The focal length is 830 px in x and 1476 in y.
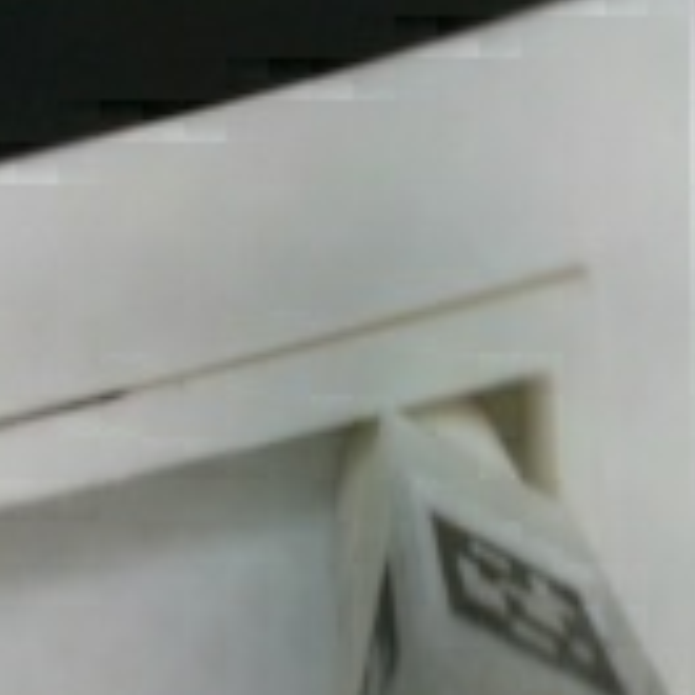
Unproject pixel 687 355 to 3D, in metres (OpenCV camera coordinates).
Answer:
(0.053, 0.001, 0.126)

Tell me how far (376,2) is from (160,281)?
4.9 cm

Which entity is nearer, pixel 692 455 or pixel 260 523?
pixel 692 455

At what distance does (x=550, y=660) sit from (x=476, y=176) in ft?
0.18

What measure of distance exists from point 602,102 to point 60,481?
87mm

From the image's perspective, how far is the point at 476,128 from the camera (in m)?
0.12

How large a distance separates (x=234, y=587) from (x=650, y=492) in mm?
75

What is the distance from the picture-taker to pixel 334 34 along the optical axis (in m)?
0.15

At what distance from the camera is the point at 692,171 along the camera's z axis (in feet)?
0.41

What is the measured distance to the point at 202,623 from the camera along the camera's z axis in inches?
6.15

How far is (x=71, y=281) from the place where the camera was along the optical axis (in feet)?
0.41

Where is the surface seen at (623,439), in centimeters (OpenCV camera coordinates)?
(4.3, 0.8, 12.7)

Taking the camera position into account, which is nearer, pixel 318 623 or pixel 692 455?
pixel 692 455

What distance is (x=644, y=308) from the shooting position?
0.12 meters

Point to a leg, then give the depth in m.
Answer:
(518, 692), 0.076 m

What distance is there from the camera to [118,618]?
0.511ft

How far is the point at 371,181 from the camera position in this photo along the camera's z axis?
12.3 cm

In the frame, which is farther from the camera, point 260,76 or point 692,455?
point 260,76
